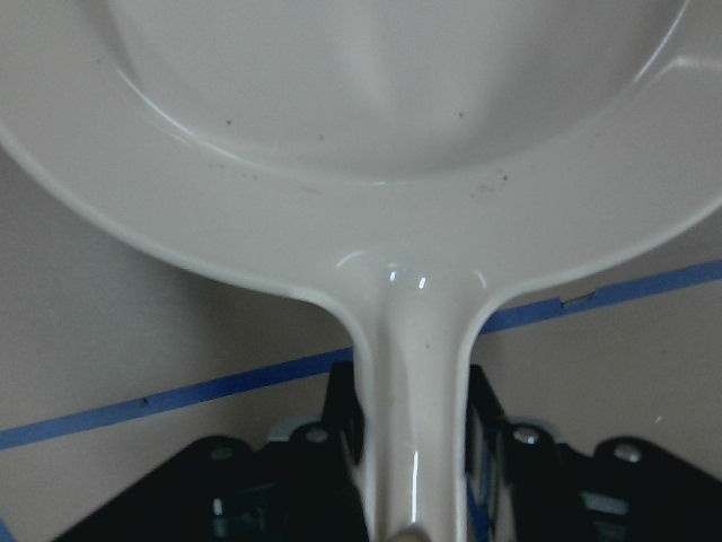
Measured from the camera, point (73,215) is 20 centimeters away.
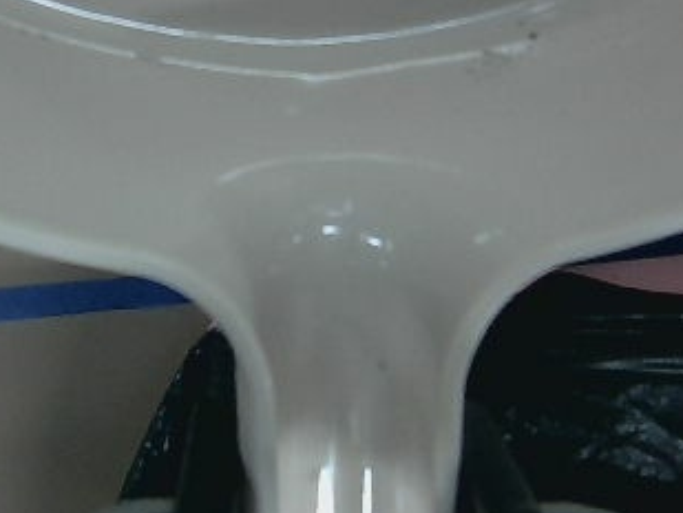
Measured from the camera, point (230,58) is 18 centimeters away.
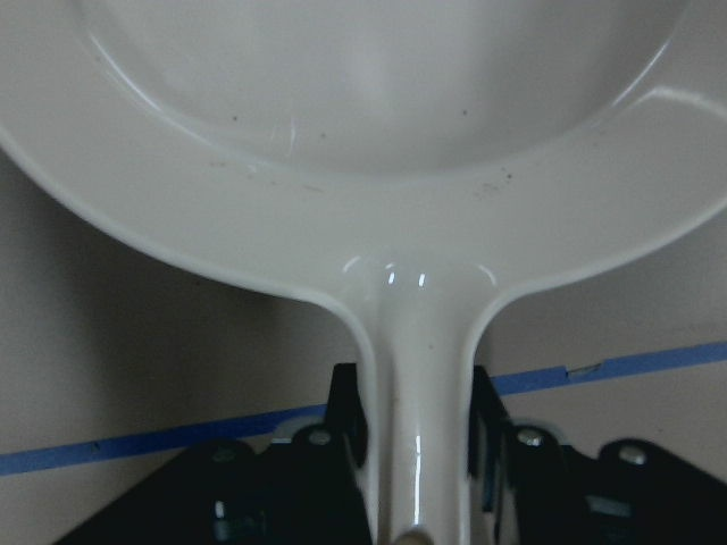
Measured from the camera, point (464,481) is 13 centimeters away.
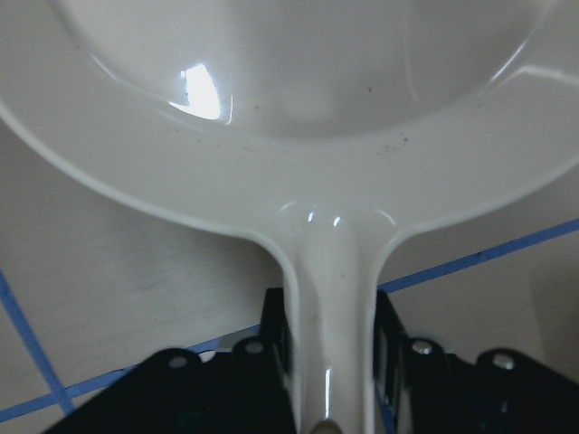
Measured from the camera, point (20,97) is 13 centimeters away.
